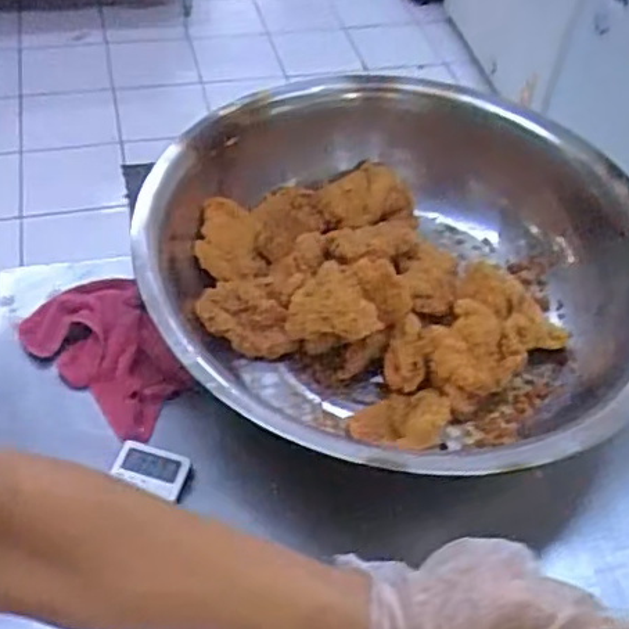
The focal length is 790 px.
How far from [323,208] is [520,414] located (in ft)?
1.180

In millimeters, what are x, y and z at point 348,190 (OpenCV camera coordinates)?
(45, -163, 1027)

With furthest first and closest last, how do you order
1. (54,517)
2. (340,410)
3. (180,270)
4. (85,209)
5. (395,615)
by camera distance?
(85,209) > (180,270) > (340,410) > (395,615) > (54,517)

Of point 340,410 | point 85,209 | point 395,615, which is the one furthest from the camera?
point 85,209

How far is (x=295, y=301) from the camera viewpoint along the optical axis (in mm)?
874

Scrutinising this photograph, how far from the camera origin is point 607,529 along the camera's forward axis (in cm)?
82.0

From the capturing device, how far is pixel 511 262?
3.291 ft

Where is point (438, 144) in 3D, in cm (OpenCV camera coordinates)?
(15.9, -21.8, 100.1)

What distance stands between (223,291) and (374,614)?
0.502 meters

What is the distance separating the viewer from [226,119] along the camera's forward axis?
38.55 inches

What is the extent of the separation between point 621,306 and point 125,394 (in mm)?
549

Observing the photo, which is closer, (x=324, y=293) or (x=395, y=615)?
(x=395, y=615)

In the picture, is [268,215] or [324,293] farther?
[268,215]

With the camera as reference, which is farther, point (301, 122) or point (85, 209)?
point (85, 209)

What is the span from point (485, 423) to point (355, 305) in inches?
7.64

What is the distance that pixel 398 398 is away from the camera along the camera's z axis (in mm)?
834

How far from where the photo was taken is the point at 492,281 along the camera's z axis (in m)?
0.909

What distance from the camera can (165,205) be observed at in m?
0.900

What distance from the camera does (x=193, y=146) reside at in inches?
35.59

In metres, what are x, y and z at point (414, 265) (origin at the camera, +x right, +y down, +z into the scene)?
(0.125, -0.062, 0.977)

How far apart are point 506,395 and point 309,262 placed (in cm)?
26.9

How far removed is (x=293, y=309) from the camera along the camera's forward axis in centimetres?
86.9

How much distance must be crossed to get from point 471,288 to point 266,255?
0.844 feet
